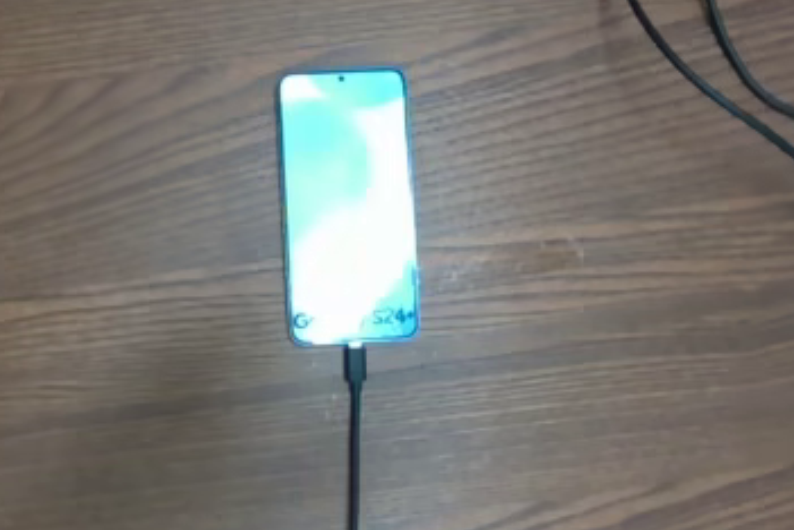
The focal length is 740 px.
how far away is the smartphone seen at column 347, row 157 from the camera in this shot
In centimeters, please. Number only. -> 42.5
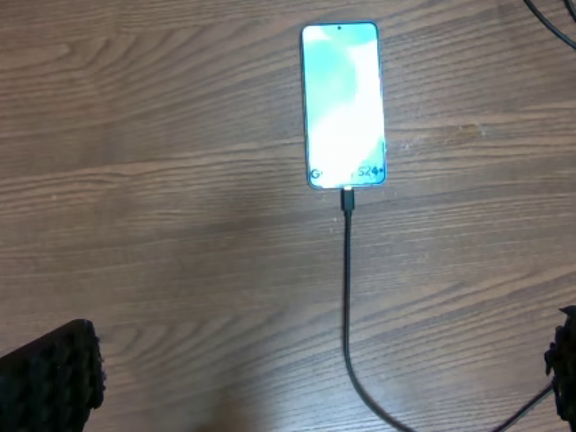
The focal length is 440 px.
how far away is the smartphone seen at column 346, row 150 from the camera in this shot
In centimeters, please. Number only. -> 42.6
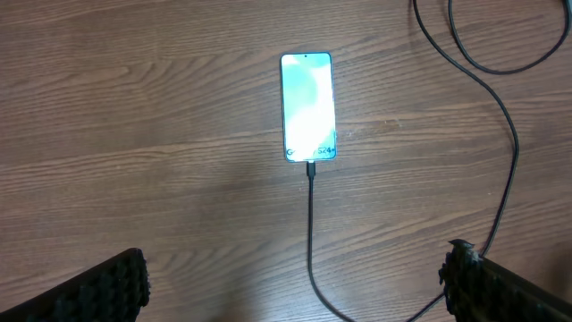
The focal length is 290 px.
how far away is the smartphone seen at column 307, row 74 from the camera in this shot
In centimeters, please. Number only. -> 42.3
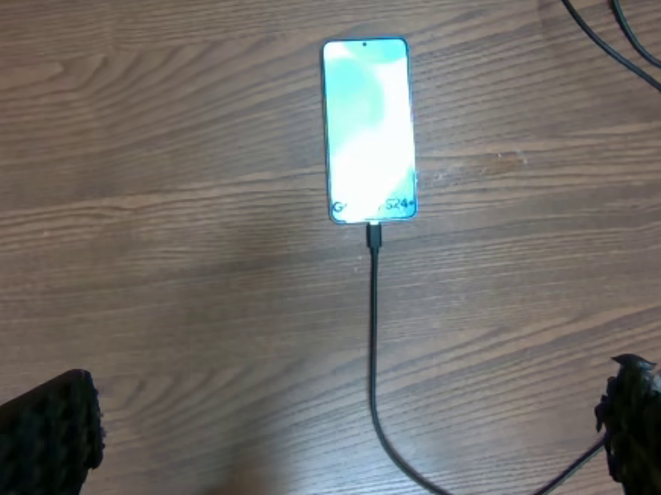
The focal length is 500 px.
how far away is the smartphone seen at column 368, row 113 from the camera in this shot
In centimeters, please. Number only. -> 42.5
